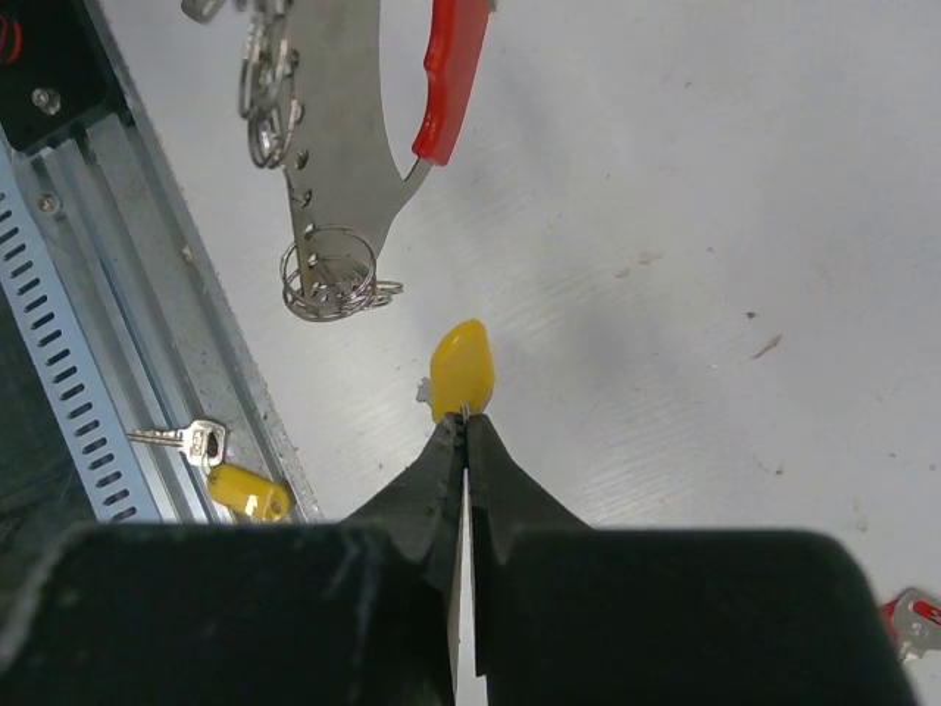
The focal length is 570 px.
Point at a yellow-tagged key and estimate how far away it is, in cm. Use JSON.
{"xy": [237, 489], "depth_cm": 30.2}
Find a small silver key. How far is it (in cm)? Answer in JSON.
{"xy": [200, 441], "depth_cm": 30.6}
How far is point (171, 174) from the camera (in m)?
0.308
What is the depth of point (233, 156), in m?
0.301
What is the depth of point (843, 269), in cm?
25.3
